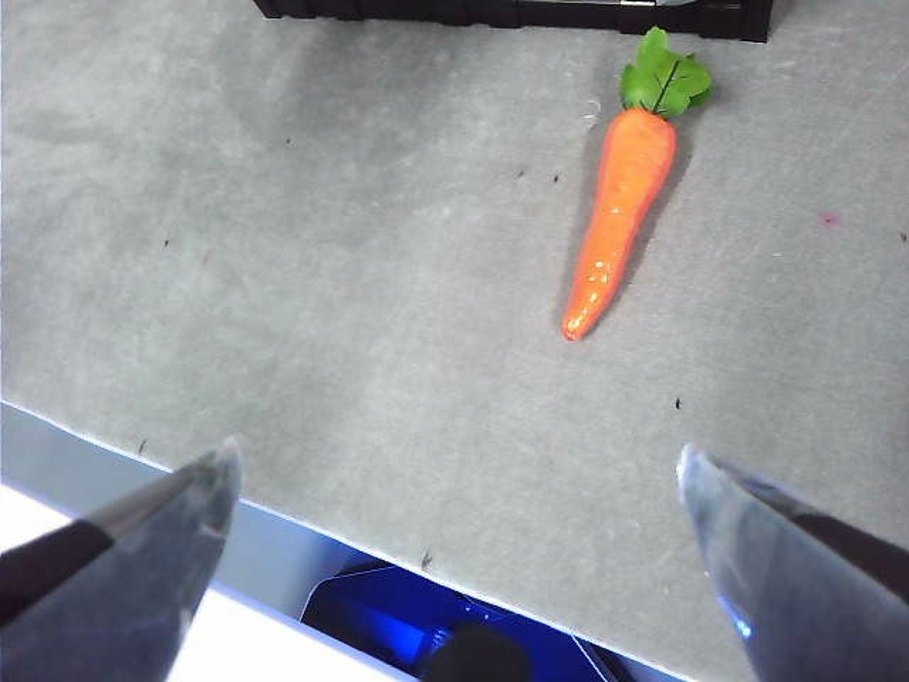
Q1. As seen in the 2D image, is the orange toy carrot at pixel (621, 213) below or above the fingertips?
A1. Above.

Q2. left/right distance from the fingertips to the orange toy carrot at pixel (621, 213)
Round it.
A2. Right by 3 inches.

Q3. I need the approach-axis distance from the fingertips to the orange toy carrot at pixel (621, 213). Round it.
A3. 10 inches.

